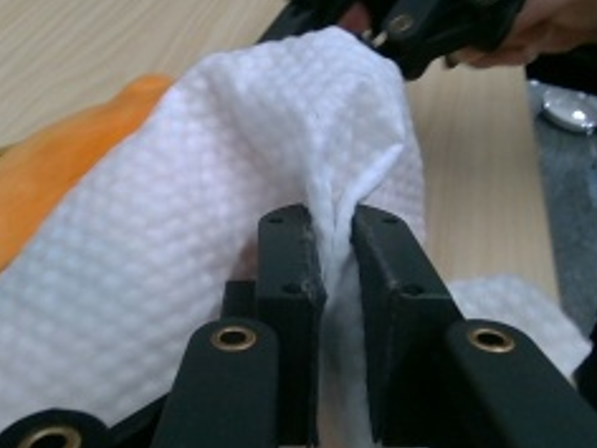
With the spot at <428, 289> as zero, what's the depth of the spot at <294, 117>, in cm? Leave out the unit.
3.2
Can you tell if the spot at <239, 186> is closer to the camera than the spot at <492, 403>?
No.
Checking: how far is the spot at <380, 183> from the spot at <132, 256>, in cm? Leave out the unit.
5.3
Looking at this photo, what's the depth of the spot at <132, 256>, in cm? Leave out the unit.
9.7
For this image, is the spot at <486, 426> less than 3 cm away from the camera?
No.
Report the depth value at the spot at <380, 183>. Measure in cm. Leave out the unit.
11.7
